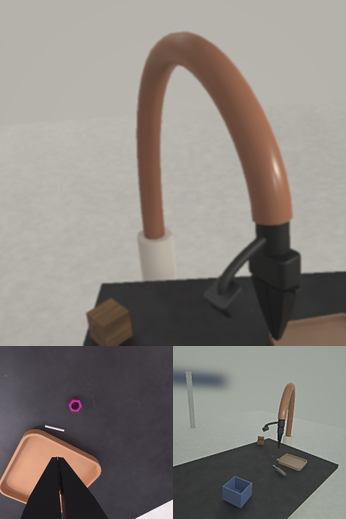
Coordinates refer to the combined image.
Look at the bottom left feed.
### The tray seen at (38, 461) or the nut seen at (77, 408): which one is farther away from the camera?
the tray

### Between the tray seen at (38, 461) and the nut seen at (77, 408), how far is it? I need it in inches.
4.5 in

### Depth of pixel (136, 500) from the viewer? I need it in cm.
32.0 cm

